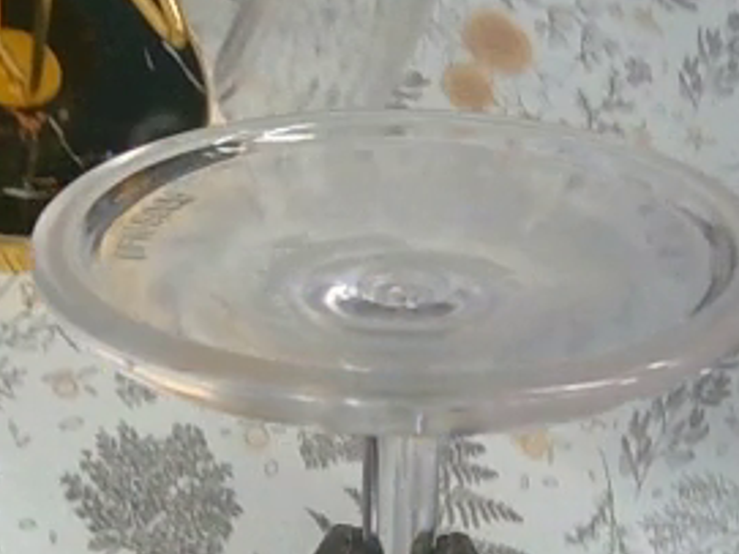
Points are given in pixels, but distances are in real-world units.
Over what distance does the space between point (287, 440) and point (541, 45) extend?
27.5 cm

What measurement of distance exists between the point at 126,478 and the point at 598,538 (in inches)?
7.76

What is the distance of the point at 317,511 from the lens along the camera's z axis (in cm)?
39.9

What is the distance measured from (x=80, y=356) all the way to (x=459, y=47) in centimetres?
25.9

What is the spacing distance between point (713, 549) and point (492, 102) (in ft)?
0.79

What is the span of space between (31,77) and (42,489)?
0.15 m

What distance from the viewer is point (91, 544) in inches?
14.29

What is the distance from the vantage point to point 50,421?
1.246 ft

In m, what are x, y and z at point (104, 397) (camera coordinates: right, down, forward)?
(-0.097, 0.044, 0.391)

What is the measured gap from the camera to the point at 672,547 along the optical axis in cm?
44.9

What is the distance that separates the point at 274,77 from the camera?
1.073ft

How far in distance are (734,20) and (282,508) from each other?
16.96 inches

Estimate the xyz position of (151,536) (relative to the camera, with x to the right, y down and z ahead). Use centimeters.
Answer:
(-7.8, 9.2, 37.2)

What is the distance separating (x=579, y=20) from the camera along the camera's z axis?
0.59 m

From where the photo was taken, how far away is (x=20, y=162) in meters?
0.40

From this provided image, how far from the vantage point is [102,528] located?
14.44 inches

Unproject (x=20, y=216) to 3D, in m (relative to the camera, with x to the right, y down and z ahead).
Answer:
(-0.126, -0.021, 0.393)

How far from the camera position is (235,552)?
1.245 ft
